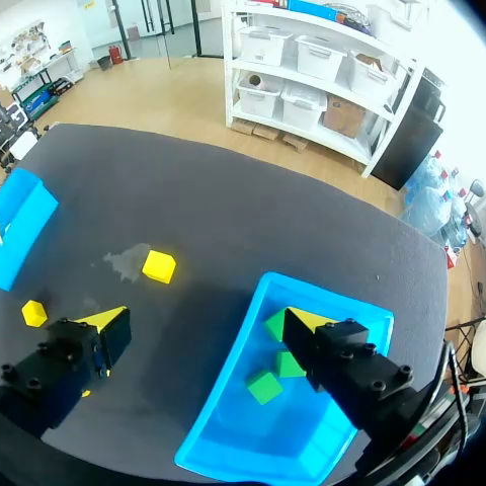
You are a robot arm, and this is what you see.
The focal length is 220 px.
Does the yellow cube seen at x=159, y=267 measure more than 80 millimetres in width? Write 1 for yes and 0 for no.
0
If the camera stays put, does the yellow cube seen at x=159, y=267 need to go right or left to end up horizontally centred?
right
In the frame, which way do you look from the green cube seen at x=264, y=387 to find the yellow cube seen at x=159, y=267: down or up?
up
In the wrist camera image, does the green cube seen at x=264, y=387 need to be moved right or left to be at the yellow cube seen at x=159, y=267?
left
